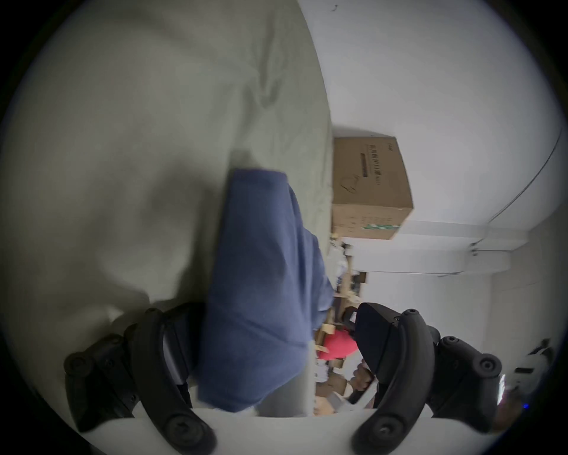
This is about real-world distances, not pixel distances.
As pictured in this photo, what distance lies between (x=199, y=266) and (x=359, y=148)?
123.3 cm

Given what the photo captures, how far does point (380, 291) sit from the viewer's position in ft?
8.883

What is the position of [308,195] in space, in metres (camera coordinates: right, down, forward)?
(0.050, -0.067, 0.334)

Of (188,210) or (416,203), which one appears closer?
(188,210)

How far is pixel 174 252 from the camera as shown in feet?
0.232

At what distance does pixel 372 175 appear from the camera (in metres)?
0.908

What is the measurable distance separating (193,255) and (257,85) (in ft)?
0.514

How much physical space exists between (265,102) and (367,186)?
0.911 m

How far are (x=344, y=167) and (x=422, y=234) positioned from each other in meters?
1.961

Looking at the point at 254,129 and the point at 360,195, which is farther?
the point at 360,195

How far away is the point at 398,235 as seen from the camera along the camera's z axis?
2.183 meters

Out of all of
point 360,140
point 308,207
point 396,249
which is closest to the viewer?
point 308,207

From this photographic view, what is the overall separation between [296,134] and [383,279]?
10.965 ft

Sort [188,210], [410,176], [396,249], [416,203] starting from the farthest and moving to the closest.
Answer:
[396,249] > [416,203] > [410,176] > [188,210]

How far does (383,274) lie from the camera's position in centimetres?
279.7

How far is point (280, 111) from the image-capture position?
0.571ft

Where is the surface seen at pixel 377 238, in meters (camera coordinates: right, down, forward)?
(0.749, 0.079, 1.219)

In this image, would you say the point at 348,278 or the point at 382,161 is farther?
the point at 348,278

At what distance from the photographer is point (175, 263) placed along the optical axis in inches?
2.79

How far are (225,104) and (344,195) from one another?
0.914 m

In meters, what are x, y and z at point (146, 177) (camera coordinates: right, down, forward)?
(-0.057, -0.021, 0.052)

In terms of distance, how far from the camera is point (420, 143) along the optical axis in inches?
35.51

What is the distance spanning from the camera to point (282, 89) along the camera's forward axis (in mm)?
174
